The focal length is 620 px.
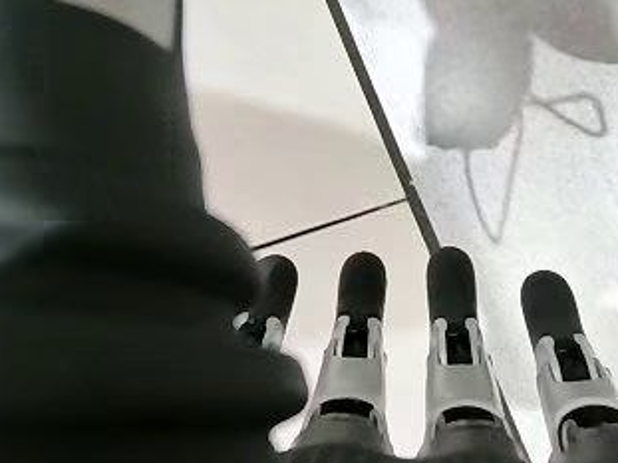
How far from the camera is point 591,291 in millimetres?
584

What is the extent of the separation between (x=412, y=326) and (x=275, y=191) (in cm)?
17.5

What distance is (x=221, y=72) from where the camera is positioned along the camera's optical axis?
38.7 centimetres

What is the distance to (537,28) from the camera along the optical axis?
57.3 cm

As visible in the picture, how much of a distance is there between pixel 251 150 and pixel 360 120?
0.197 meters

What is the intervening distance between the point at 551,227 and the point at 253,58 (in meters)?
0.339

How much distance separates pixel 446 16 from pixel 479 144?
0.135 metres

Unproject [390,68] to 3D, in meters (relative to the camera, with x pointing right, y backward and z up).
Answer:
(0.085, -0.631, 0.171)

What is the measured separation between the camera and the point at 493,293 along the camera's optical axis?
618 millimetres

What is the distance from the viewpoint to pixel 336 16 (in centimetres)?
64.6

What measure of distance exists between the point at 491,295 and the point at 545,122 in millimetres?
180

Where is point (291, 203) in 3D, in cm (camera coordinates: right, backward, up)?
(-1.1, -40.3, 1.9)

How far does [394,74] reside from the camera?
631 mm

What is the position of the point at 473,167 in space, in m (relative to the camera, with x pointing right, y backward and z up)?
(0.167, -0.612, 0.064)

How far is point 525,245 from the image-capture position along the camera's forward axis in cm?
60.1

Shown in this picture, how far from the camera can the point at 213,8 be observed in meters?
0.405

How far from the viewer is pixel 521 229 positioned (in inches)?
23.67
